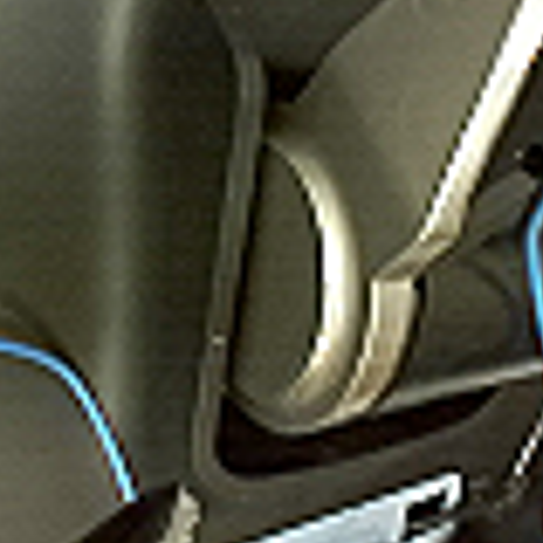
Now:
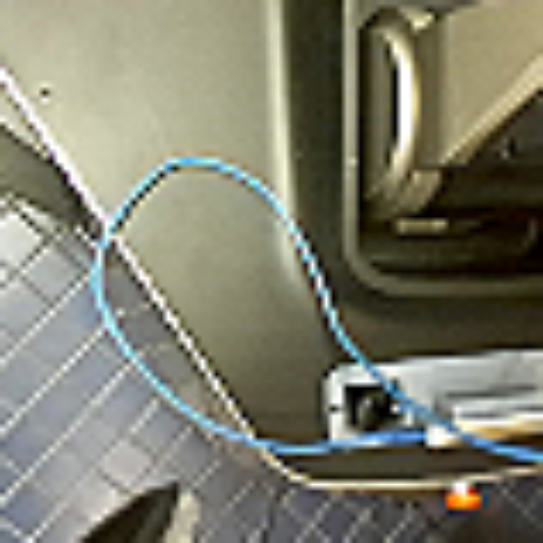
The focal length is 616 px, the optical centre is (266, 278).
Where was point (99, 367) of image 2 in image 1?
out of view
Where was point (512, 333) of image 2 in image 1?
[377, 480]
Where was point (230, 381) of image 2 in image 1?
out of view
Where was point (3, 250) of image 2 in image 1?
out of view
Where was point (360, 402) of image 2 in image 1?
out of view
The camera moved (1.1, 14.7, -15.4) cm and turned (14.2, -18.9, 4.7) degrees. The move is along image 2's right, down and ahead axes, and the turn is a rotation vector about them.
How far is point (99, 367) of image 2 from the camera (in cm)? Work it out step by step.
In image 1: out of view, so can't triangulate
Estimated depth ≈ 68.7 cm
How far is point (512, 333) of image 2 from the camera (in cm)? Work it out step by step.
In image 1: (377, 480)
Lens distortion: small
Corrected for the turn = (377, 480) rotated by (-14.2, 18.9, -4.7) degrees = (673, 692)
Shift in y = 692 - 333 = 359 px
Pixels from centre = 692 - 278 = 414 px
Depth = (focal length · move down - pixels from centre · move ahead) / shift = (616 · 14.7 - 414 · (-15.4)) / 359 = (9055.2 - (-6375.6)) / 359 = 15430.8 / 359 = 43.0 cm
